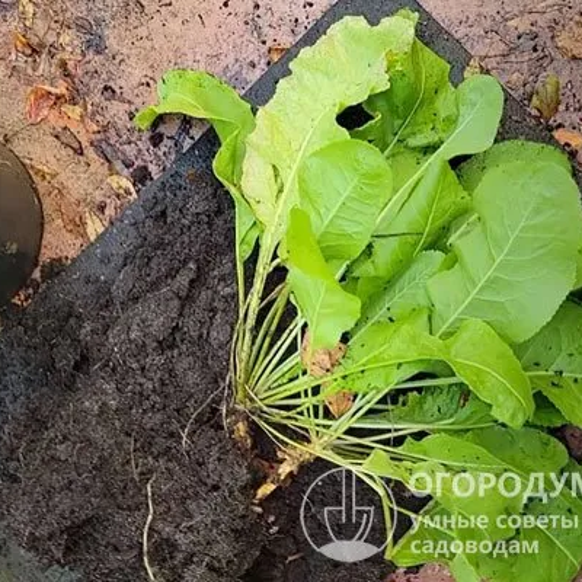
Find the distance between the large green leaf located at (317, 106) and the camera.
around 150 centimetres
